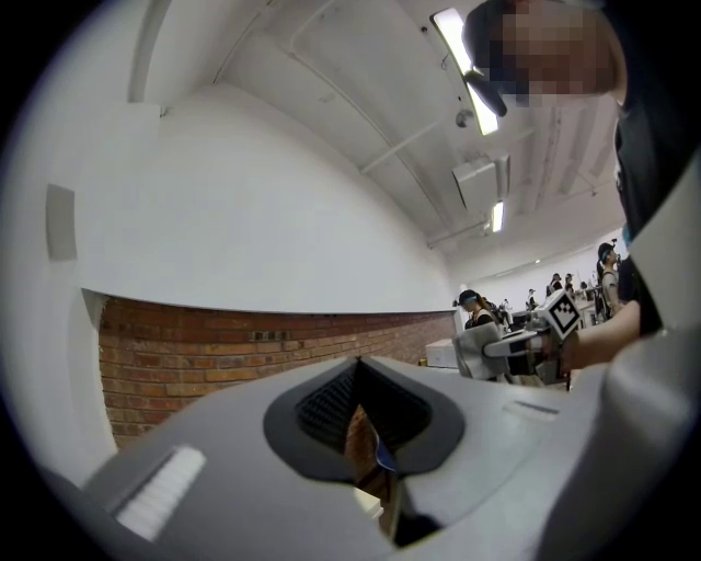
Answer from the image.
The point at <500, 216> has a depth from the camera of 228.3 cm.
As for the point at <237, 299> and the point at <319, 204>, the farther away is the point at <319, 204>.
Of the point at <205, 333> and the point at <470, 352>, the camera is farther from the point at <205, 333>.
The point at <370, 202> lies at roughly 171.8 cm from the camera.
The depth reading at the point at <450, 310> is 329.7 cm.
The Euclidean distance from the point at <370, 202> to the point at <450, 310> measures 295.6 cm.
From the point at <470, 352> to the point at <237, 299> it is 76.2 cm.
